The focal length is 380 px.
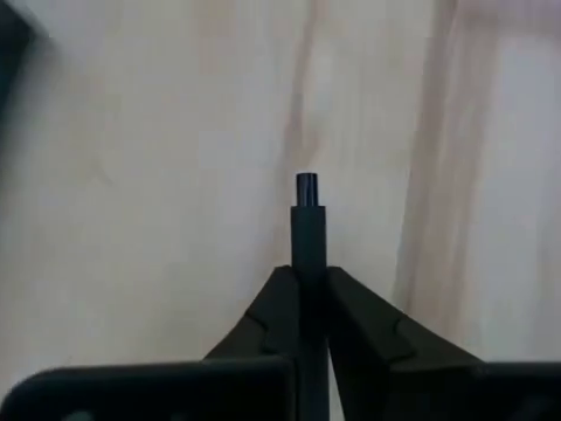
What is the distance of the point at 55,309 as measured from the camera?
0.135 metres

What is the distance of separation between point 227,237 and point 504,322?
97 mm

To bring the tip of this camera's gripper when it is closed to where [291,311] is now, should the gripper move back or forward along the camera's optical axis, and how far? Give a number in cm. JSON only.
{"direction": "back", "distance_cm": 3.3}

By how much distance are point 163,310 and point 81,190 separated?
56 mm

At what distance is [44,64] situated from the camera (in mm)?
154

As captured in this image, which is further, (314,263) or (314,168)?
(314,168)

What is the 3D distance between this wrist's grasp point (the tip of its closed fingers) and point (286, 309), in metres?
0.032

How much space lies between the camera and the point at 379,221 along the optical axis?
0.437ft

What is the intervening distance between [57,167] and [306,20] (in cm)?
11.3

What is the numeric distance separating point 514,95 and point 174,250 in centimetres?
13.6

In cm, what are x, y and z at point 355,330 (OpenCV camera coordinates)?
(1.4, 2.3, 7.2)

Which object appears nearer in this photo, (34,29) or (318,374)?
(318,374)

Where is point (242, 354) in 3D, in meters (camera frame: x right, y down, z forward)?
(-0.006, 0.023, 0.060)

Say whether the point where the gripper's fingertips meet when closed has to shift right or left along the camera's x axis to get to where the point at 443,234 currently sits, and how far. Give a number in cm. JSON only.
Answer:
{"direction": "right", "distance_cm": 4.7}

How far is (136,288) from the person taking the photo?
5.31 inches

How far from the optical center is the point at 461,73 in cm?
14.1

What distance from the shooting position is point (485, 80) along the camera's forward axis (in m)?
0.140

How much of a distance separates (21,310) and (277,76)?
0.129m

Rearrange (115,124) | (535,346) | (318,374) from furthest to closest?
(115,124) → (535,346) → (318,374)

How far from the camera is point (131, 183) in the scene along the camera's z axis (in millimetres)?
142

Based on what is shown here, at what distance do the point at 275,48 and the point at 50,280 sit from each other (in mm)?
122

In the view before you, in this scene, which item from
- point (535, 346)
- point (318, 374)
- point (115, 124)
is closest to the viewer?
point (318, 374)

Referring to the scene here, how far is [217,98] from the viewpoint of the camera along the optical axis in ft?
0.479

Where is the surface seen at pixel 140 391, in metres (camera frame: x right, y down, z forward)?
(-0.013, 0.017, 0.035)

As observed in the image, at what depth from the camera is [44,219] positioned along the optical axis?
0.142 m

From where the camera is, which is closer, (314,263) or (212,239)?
(314,263)

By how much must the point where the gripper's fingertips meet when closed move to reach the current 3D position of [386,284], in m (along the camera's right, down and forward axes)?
(0.027, 0.005, 0.020)
